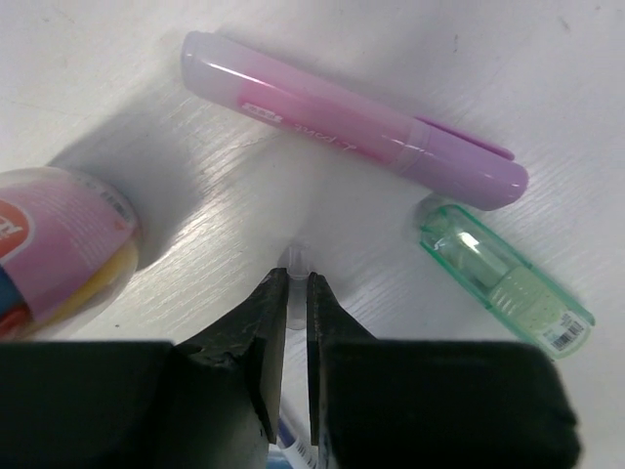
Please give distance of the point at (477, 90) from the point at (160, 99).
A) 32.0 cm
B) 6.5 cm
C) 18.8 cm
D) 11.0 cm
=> D)
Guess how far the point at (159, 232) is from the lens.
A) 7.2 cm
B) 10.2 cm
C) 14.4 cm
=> C)
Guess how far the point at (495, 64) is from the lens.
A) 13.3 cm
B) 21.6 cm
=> A)
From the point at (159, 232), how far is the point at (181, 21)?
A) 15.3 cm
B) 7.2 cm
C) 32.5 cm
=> B)
